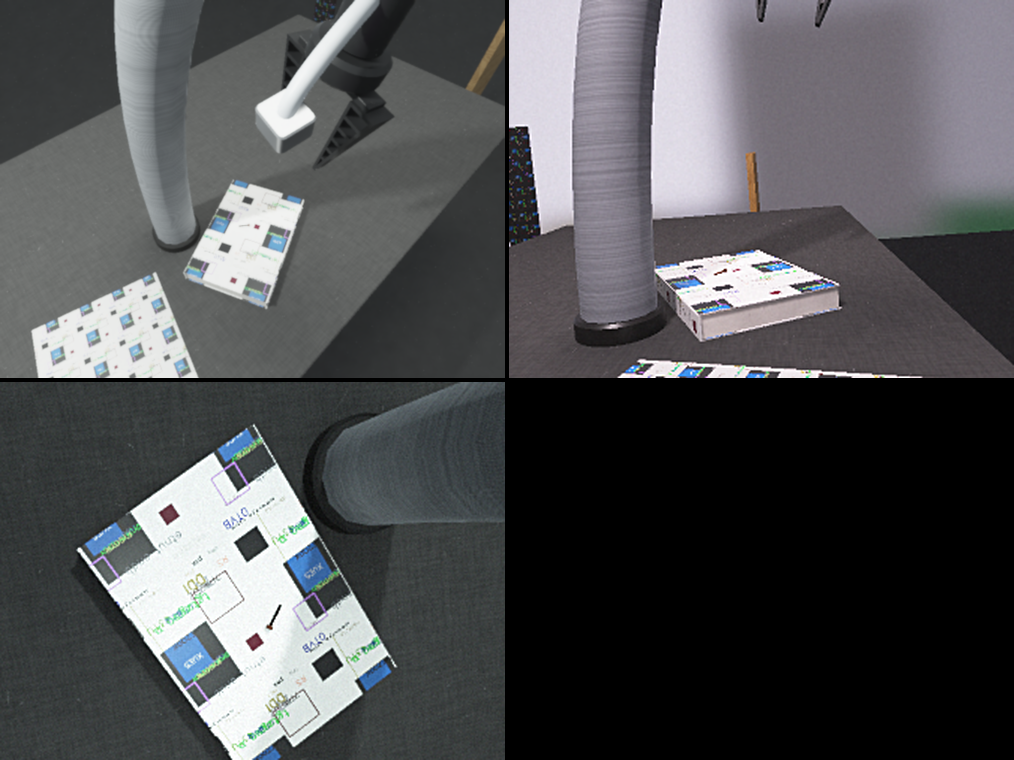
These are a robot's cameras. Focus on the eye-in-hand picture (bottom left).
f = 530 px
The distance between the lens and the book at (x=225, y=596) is 39.3 centimeters.
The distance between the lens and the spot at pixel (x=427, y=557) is 47.8 centimeters.
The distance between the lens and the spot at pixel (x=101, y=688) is 38.9 centimeters.
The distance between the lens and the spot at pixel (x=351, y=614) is 42.8 centimeters.
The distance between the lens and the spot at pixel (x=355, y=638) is 43.0 centimeters.
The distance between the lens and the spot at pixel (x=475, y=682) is 50.2 centimeters.
